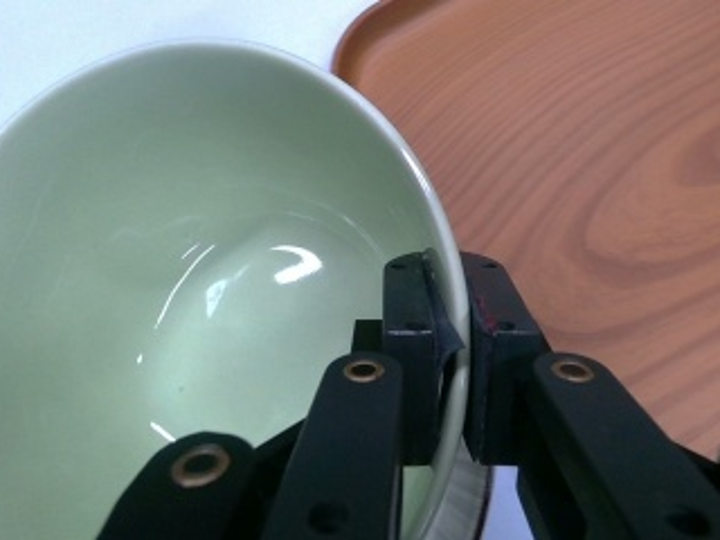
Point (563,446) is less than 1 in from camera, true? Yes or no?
No.
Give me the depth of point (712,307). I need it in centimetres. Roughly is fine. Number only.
15
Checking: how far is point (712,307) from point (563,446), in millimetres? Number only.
125
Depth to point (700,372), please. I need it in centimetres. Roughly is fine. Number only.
14
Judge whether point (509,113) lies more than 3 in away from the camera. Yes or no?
Yes.
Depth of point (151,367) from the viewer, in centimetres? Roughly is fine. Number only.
17
